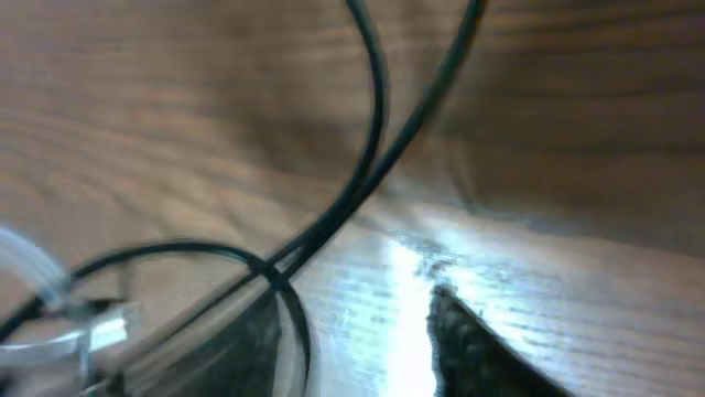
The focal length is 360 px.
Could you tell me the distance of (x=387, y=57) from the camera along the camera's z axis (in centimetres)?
12.8

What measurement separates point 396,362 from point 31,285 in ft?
0.970

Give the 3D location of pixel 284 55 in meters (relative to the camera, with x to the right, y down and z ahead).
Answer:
(-0.026, -0.058, 0.146)

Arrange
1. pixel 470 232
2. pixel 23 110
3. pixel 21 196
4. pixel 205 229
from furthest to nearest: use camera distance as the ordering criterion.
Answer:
1. pixel 21 196
2. pixel 23 110
3. pixel 205 229
4. pixel 470 232

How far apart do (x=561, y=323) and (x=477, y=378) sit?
72 millimetres

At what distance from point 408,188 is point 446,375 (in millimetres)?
66

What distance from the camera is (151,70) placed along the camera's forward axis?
7.08 inches

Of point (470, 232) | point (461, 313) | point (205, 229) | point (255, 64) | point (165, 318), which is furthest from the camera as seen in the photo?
point (165, 318)

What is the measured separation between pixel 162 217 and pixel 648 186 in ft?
0.695

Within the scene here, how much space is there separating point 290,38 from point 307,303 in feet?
0.376

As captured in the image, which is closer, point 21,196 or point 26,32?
point 26,32

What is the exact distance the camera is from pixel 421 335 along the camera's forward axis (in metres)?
0.142

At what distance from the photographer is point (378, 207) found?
5.51 inches

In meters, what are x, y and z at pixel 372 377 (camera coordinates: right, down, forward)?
(0.010, 0.079, 0.155)

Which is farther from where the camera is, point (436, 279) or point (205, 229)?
point (205, 229)

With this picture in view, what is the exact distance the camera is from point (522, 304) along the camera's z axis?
4.84 inches

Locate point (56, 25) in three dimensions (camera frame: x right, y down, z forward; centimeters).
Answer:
(-17.1, -10.0, 20.7)

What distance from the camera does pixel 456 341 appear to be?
2.94 inches

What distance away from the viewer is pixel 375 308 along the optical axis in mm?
148

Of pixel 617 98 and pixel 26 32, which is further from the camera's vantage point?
pixel 26 32

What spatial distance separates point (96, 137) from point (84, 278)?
0.102 m

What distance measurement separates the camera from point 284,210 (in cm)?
15.9

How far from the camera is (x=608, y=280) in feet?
0.363
